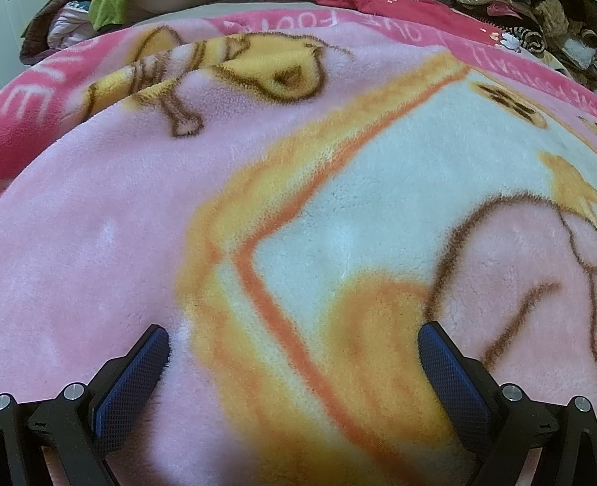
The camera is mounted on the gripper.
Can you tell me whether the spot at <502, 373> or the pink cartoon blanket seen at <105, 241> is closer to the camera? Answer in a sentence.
When the spot at <502, 373> and the pink cartoon blanket seen at <105, 241> are compared by distance to the camera, the closer is the spot at <502, 373>.

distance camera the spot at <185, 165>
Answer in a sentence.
From where the picture was taken, the spot at <185, 165> is about 14.2 centimeters away.

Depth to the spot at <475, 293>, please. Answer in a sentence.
Relative to the camera, the spot at <475, 293> sits at a depth of 11.1 centimeters.

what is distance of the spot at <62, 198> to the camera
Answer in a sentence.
The distance from the camera to the spot at <62, 198> is 12.9 centimeters.

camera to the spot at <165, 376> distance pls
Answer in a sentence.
The distance from the camera to the spot at <165, 376> is 9.2 centimeters.

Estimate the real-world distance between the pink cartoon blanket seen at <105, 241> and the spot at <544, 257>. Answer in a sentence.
Measured point to point, the pink cartoon blanket seen at <105, 241> and the spot at <544, 257> are 21.9 centimeters apart.

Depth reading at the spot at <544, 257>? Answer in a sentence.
In this image, the depth of the spot at <544, 257> is roughly 12.0 centimeters.

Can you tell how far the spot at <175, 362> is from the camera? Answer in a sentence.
Relative to the camera, the spot at <175, 362> sits at a depth of 9.5 centimeters.

